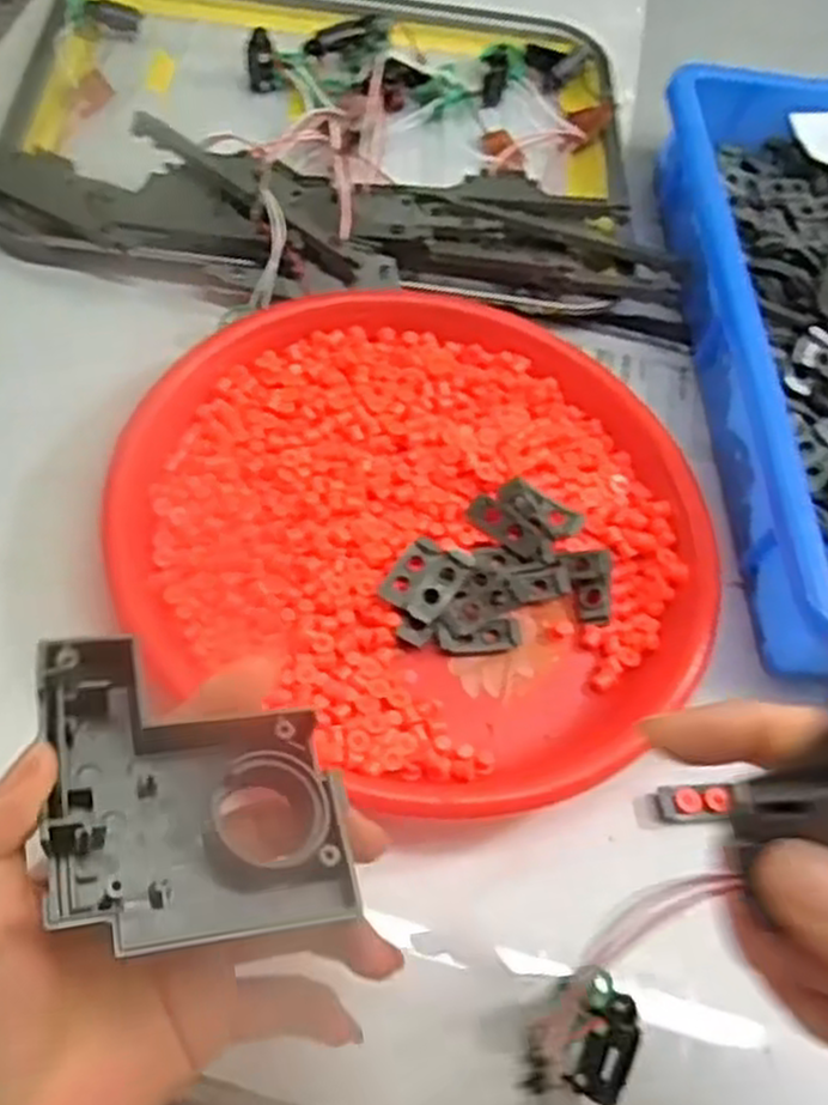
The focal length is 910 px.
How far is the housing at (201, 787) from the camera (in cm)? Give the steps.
Edge pixels: (38, 828), (347, 830)
True size ≈ 8.3 cm
Apparent size = √((347 − 38)² + (830 − 828)²) = 309 px
Depth = focal length × true size ÷ apparent size = 910 × 8.3 ÷ 309 = 24.4 cm
